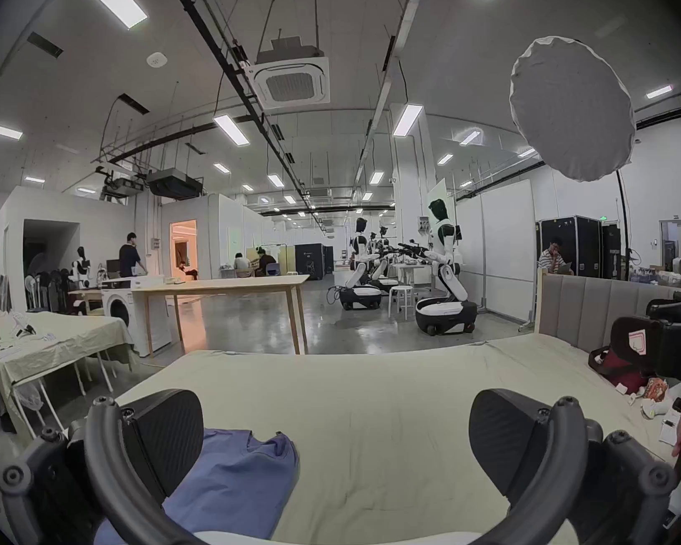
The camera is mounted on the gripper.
### which of the spot at (486,313) and the spot at (417,246) does the camera see from farther away
spot at (486,313)

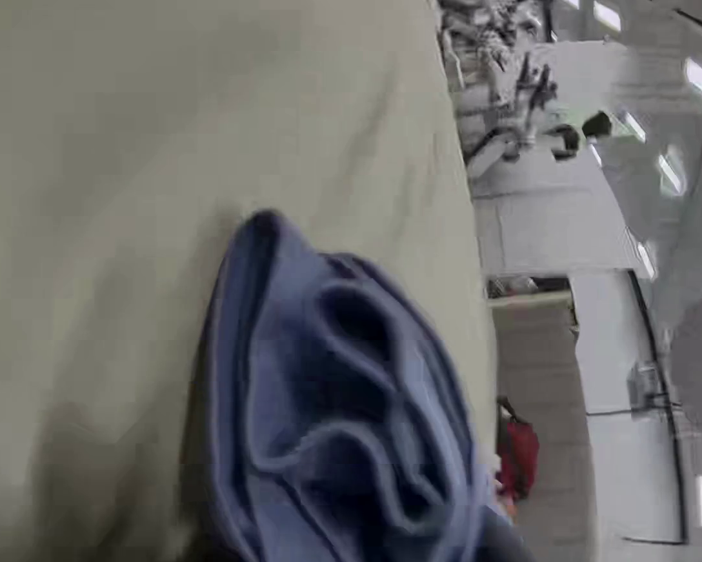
### which of the spot at (511,390) and the spot at (566,221) does the camera see from farther away
spot at (566,221)

